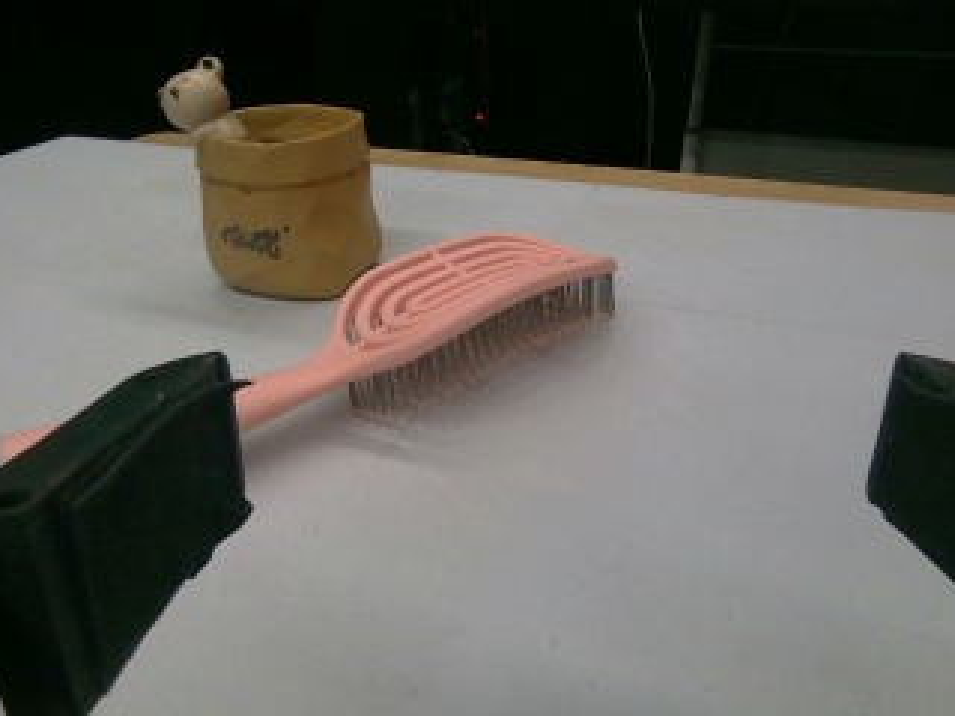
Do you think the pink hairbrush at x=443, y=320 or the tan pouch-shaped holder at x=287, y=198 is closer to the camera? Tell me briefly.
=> Closer: the pink hairbrush
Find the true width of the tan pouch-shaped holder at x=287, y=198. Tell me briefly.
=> That'd be about 0.076 m.
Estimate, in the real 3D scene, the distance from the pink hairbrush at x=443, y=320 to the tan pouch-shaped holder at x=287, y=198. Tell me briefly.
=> The distance is about 0.110 m.
